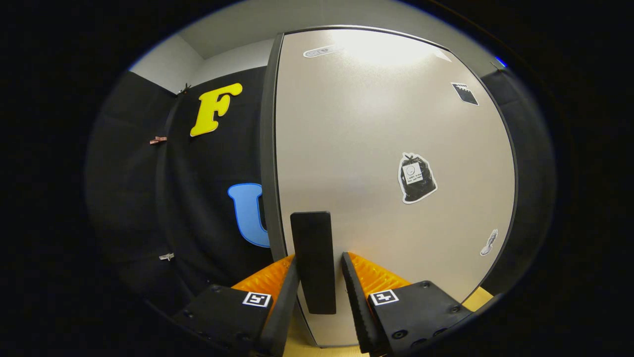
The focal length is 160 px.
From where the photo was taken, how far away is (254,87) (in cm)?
56.4

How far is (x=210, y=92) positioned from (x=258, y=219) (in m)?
0.75

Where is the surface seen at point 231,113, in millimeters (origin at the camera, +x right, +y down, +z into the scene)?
(-383, -350, 552)

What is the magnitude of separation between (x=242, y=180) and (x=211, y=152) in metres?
0.20

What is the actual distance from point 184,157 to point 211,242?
0.44 meters

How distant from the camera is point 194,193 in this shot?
52.4 centimetres

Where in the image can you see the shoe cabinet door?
(387,163)

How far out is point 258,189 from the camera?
1.811 ft

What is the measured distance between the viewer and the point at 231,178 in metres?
0.55

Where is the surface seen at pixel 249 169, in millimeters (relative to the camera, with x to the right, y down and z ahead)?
(-262, -66, 554)

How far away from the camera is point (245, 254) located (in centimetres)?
53.7

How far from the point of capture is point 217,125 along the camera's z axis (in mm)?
545

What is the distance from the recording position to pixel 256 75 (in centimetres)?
56.5

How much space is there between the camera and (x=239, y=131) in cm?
55.5

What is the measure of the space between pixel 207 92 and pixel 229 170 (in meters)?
0.53
